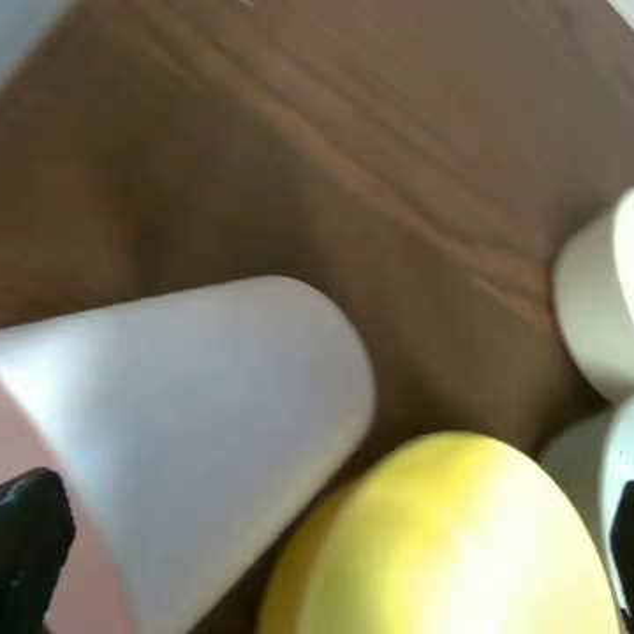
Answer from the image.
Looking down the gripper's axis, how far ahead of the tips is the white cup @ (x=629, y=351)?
approximately 15.2 centimetres
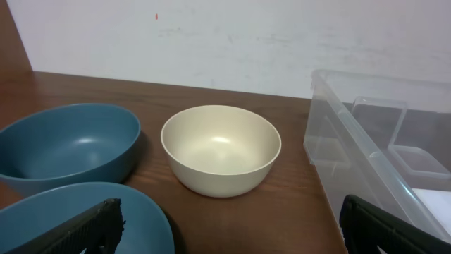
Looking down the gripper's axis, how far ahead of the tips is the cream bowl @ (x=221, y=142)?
approximately 26.8 centimetres
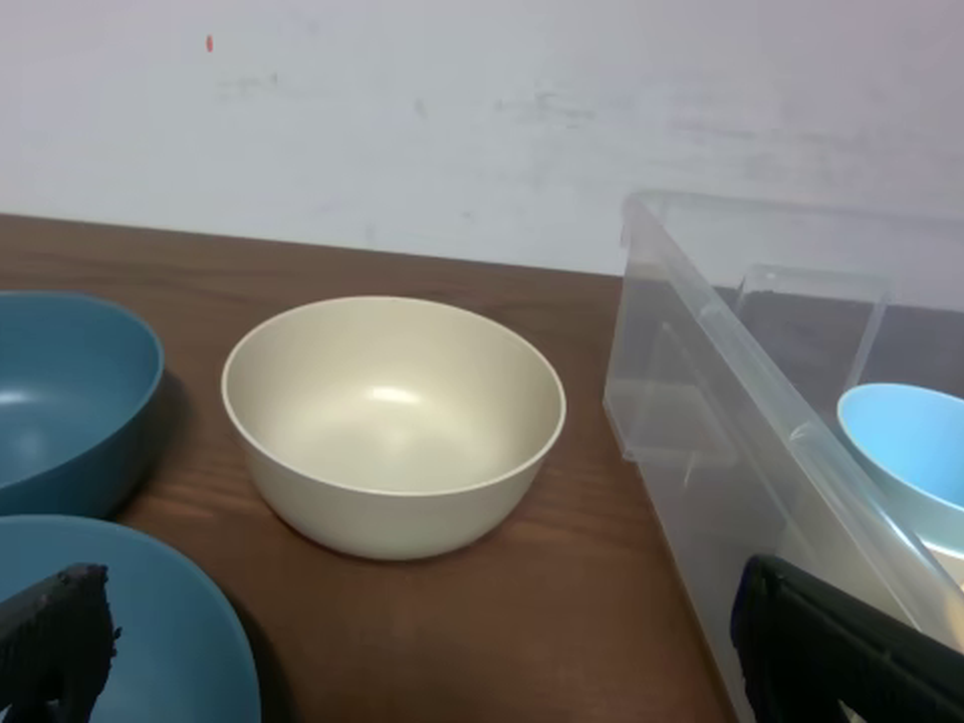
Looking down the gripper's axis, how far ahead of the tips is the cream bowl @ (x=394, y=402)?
approximately 27.7 centimetres
